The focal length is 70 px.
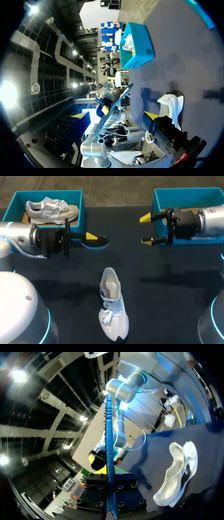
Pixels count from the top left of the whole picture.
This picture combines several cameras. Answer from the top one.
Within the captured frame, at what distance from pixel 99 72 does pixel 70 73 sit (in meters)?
2.524

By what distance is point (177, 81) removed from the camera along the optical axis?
9.99 inches

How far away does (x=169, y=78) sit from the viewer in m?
0.308

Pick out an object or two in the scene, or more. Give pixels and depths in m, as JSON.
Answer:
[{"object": "insole", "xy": [172, 106], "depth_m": 0.221}]

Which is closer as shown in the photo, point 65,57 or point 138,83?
point 138,83

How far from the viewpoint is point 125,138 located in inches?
53.42

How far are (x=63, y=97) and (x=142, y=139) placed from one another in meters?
5.313

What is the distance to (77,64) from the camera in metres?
5.975

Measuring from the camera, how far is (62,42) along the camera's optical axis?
11.765 ft

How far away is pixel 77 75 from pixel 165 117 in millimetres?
7079

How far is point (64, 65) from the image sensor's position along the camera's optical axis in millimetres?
4420

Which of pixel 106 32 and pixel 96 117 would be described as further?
pixel 106 32

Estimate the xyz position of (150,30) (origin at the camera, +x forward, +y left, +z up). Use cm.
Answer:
(36.1, -23.4, 38.6)

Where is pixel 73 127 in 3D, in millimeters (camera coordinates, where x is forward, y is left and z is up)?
(59, 46, -44)

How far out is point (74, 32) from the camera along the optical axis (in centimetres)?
435.0

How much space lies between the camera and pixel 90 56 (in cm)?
643.5

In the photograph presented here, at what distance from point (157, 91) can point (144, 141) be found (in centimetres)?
250.8

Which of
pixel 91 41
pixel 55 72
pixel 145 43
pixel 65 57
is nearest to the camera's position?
pixel 145 43
